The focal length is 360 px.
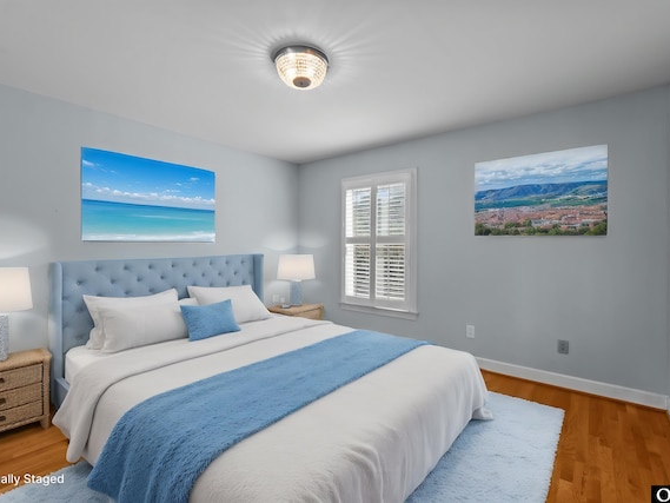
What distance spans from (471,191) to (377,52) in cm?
196

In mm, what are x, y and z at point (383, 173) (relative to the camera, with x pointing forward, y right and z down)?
(4351, 585, -941)

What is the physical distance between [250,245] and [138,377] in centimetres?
258

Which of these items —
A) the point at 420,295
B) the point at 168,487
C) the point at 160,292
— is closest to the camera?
the point at 168,487

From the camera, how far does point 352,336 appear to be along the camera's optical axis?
2936 mm

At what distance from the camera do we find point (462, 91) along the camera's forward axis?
284 centimetres

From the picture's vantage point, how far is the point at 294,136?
390cm

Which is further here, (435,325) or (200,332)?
(435,325)

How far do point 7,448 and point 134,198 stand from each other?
211cm

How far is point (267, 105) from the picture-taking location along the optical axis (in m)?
3.08

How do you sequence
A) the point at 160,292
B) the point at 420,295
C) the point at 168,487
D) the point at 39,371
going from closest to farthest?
the point at 168,487 < the point at 39,371 < the point at 160,292 < the point at 420,295

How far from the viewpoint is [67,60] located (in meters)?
2.34

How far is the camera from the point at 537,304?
336 centimetres

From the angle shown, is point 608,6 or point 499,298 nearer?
point 608,6

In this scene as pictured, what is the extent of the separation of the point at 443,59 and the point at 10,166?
3270 mm

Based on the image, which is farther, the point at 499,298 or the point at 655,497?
the point at 499,298

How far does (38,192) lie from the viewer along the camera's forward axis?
2.86 metres

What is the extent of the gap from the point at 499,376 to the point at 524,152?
2175mm

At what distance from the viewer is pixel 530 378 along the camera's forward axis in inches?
134

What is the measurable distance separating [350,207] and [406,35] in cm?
270

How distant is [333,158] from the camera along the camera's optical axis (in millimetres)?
4844

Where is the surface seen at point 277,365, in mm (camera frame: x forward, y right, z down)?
(2256, -363, 718)

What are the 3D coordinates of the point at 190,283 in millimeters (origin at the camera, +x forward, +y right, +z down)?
(3737, -1510, 331)
